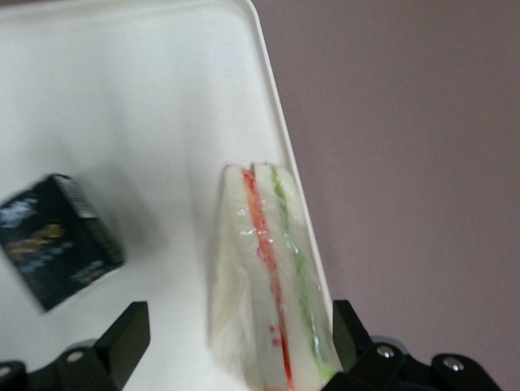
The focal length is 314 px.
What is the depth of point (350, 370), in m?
0.089
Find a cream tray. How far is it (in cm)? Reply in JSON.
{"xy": [146, 98], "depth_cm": 24.2}
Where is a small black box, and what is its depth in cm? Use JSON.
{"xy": [59, 241], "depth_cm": 20.1}
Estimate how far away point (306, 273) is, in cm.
25.0
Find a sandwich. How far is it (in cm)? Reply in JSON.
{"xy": [273, 269], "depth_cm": 24.3}
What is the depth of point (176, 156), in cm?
24.3
